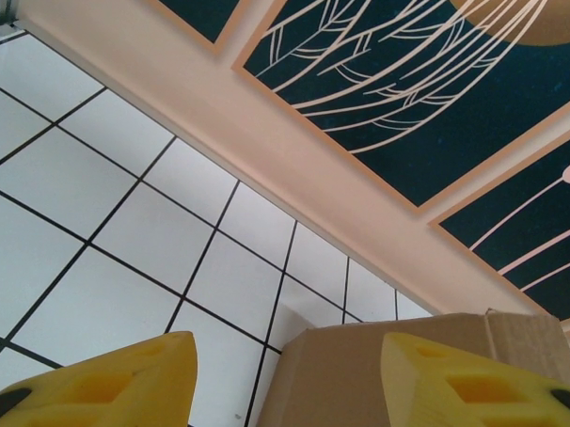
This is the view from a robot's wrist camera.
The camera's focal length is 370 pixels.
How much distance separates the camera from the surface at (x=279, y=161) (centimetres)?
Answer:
Estimated at 52.6 cm.
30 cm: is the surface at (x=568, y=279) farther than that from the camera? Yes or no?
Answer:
yes
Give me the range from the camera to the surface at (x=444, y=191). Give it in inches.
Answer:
Somewhere near 20.0 in.
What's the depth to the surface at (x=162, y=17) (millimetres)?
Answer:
Estimated at 431 mm.
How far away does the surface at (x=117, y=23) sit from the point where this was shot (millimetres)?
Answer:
I'd say 444 mm.
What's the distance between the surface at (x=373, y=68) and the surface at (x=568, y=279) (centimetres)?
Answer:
It's about 45.1 cm.
